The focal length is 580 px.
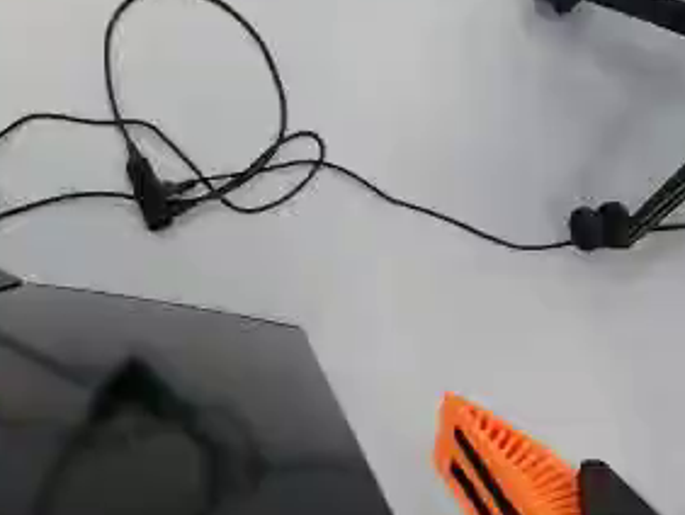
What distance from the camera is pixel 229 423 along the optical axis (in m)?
0.436

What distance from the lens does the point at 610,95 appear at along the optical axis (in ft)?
3.432

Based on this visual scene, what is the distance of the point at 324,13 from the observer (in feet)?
3.144

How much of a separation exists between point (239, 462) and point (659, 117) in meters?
0.953

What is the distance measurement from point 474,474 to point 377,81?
0.880m

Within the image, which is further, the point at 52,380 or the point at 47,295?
the point at 47,295

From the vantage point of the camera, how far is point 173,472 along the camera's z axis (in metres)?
0.331

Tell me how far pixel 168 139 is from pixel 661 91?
78.5 cm

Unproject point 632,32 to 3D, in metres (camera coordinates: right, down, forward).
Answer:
(0.438, -0.349, 1.047)

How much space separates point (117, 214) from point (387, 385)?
0.535m

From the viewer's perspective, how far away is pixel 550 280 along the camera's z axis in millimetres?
1048

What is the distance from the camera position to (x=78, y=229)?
0.907 m

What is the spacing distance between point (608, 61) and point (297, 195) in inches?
20.73

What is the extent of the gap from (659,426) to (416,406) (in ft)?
1.311

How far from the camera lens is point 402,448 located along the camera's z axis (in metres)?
1.019

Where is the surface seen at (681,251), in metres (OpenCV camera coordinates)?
(0.528, -0.006, 1.083)

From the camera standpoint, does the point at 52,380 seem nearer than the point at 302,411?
Yes

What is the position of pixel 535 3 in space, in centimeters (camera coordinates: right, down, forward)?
(28.9, -39.5, 101.7)

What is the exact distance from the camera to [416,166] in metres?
0.998

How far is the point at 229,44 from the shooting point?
3.065 ft

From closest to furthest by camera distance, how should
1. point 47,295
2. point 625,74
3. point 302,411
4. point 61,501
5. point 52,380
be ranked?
point 61,501 → point 52,380 → point 302,411 → point 47,295 → point 625,74

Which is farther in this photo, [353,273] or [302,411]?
[353,273]

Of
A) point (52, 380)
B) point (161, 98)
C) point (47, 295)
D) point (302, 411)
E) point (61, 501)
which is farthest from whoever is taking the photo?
point (161, 98)
